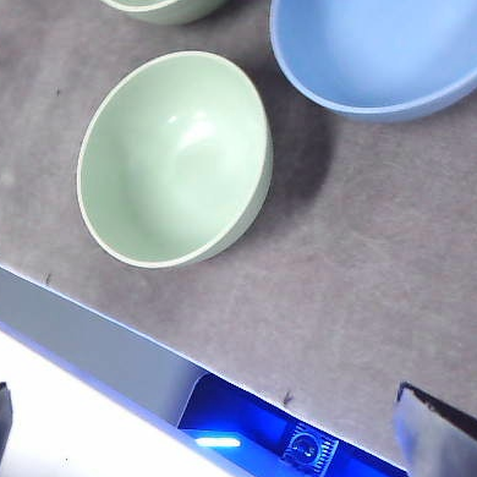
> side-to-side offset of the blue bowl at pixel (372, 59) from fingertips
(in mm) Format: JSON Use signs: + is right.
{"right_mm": 100}
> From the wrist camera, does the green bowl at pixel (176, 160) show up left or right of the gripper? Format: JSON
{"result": "left"}
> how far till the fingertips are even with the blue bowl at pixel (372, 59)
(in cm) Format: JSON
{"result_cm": 24.5}
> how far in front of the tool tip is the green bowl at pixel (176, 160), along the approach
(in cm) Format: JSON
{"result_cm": 28.7}
